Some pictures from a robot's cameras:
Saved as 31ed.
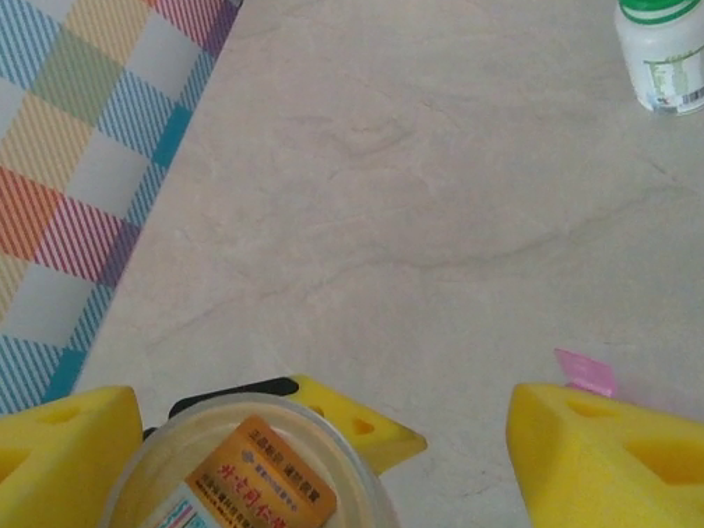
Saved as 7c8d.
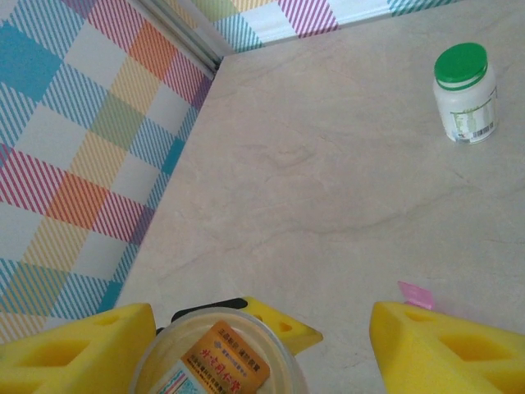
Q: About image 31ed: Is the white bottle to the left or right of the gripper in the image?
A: Right
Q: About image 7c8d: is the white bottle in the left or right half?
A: Right
